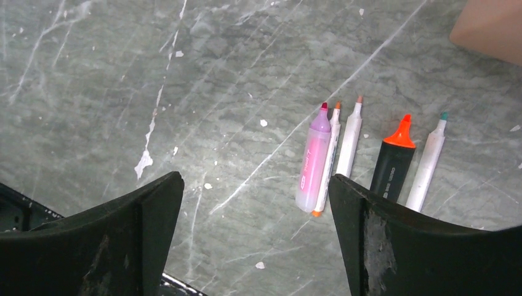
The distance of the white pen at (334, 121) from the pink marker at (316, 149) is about 31 millimetres.
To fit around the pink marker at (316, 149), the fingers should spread 19 millimetres.
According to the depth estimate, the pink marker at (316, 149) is 240 millimetres from the camera.
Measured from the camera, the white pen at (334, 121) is 243 millimetres away.
